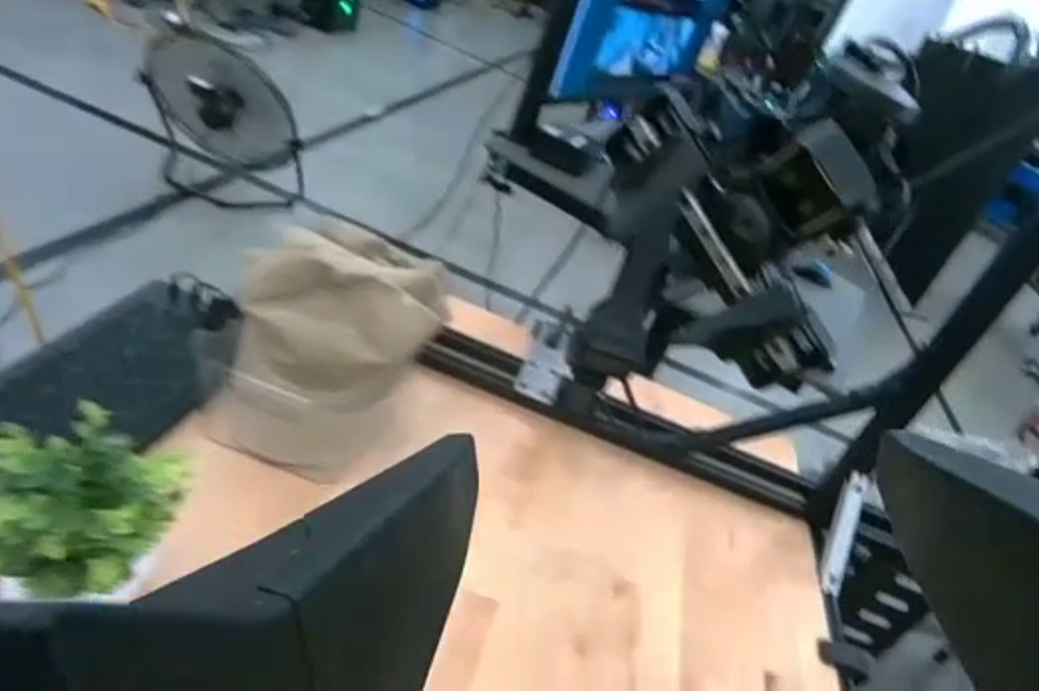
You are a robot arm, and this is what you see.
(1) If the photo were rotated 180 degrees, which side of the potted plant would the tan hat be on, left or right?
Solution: left
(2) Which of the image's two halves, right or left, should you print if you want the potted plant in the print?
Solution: left
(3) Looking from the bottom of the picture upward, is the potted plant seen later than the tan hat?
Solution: no
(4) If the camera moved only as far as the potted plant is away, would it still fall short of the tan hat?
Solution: yes
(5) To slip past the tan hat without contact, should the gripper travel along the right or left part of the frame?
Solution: right
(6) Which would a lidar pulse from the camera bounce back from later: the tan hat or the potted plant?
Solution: the tan hat
